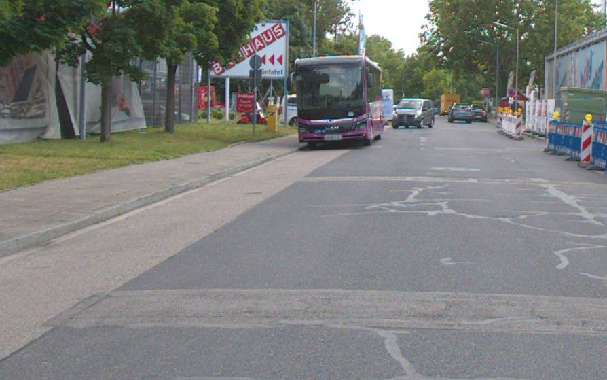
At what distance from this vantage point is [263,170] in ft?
85.9

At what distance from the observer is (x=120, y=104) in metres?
42.3

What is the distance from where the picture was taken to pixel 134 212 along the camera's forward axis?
55.8 ft

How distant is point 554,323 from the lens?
787 cm

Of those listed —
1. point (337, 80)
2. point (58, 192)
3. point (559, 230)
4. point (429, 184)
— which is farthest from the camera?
point (337, 80)

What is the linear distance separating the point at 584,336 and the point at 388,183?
13503 mm

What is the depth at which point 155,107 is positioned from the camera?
49104mm

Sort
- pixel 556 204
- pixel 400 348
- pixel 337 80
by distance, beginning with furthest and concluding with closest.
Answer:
pixel 337 80
pixel 556 204
pixel 400 348

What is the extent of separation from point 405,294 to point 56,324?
9.01 ft

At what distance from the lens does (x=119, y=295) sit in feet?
30.4

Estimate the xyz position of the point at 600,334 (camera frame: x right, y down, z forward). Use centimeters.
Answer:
(205, 95, 750)

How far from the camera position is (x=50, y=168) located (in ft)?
72.9

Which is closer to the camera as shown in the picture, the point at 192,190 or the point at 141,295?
the point at 141,295

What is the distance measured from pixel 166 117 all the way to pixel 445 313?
145ft

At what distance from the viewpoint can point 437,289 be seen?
30.2 feet

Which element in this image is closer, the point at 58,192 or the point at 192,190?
the point at 58,192

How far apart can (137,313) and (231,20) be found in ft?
107

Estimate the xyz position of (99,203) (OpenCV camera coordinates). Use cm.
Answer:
(-298, 17, 1668)

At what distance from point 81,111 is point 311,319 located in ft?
101

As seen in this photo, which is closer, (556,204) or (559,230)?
(559,230)

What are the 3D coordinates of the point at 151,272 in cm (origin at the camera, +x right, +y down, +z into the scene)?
(-138, 72, 1036)

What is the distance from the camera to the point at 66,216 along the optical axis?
15.1 m

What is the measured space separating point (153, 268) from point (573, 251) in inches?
177
